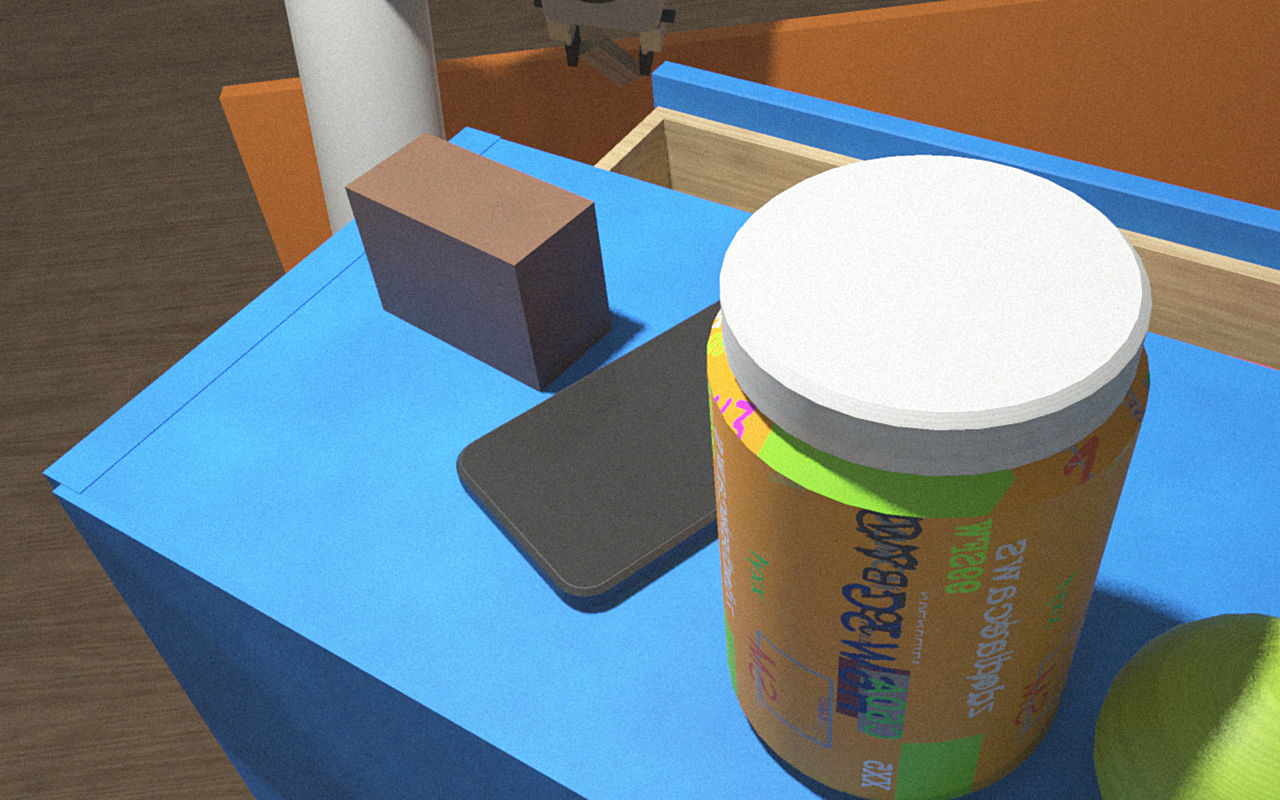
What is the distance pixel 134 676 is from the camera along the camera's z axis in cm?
186.9

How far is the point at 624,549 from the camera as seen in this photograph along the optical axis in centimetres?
32.8

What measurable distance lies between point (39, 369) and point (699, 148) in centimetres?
221.3

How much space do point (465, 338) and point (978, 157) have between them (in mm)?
230

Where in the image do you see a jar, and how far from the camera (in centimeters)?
(918, 463), 19.8 centimeters

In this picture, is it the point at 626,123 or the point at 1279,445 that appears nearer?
the point at 1279,445

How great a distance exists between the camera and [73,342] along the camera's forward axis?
96.75 inches

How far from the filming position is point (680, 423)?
1.180 ft

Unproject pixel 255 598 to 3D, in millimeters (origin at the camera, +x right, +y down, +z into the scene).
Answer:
(-107, 55, 338)

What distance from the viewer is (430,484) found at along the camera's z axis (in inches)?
14.27

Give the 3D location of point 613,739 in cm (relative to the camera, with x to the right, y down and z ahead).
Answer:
(-0.7, 8.3, 29.8)

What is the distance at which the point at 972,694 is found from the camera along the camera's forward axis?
0.24 meters

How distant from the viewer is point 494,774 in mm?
314

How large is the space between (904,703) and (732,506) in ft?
0.17

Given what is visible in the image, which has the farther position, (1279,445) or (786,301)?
(1279,445)

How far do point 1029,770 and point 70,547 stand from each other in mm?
2084

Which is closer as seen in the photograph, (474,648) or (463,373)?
(474,648)

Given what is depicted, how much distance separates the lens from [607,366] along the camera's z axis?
1.246 feet
